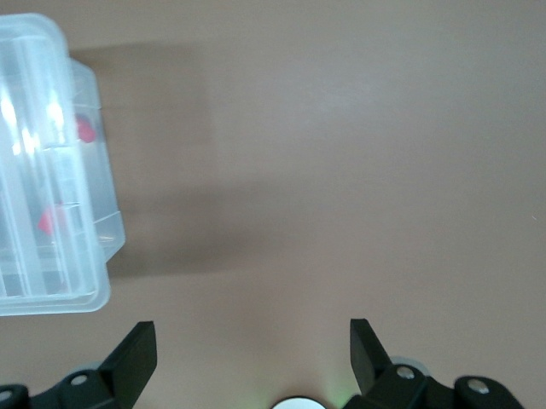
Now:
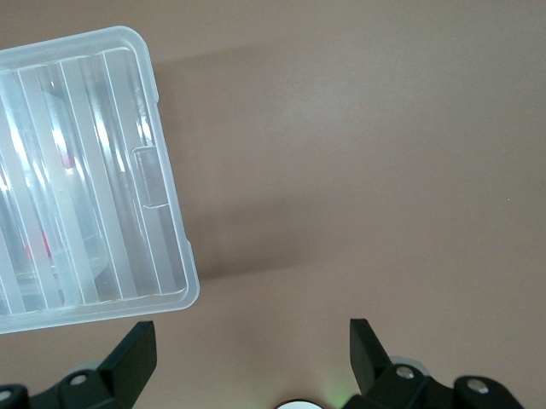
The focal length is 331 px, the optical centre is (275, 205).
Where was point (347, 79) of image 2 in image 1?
[394, 80]
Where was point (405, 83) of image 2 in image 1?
[452, 91]
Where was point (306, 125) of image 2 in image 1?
[345, 123]
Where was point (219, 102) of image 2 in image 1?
[257, 89]
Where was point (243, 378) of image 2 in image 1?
[248, 373]
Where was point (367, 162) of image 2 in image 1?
[402, 168]
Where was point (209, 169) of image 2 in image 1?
[238, 158]
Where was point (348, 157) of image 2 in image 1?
[384, 161]
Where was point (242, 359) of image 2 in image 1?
[250, 353]
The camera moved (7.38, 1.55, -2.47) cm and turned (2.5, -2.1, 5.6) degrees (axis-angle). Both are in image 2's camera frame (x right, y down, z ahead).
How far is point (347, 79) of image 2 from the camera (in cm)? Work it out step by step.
Same point in image 1: (394, 80)
Lens distortion: small
With the camera's turn undone = (394, 80) rotated by (-2.5, 2.1, -5.6) degrees = (394, 83)
Parallax in x = 394 − 347 = 47 px
Pixels from centre = 394 − 275 = 119 px
Depth = (focal length × move right − pixels from centre × move ahead) ÷ parallax = (331 × 7.38 − 119 × (-2.47)) ÷ 47 = (2442.78 − (-293.93)) ÷ 47 = 2736.71 ÷ 47 = 58.2 cm
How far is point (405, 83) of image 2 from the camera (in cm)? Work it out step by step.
Same point in image 1: (452, 91)
Lens distortion: small
With the camera's turn undone = (452, 91) rotated by (-2.5, 2.1, -5.6) degrees = (454, 88)
Parallax in x = 454 − 405 = 49 px
Pixels from centre = 454 − 275 = 179 px
Depth = (focal length × move right − pixels from centre × move ahead) ÷ parallax = (331 × 7.38 − 179 × (-2.47)) ÷ 49 = (2442.78 − (-442.13)) ÷ 49 = 2884.91 ÷ 49 = 58.9 cm
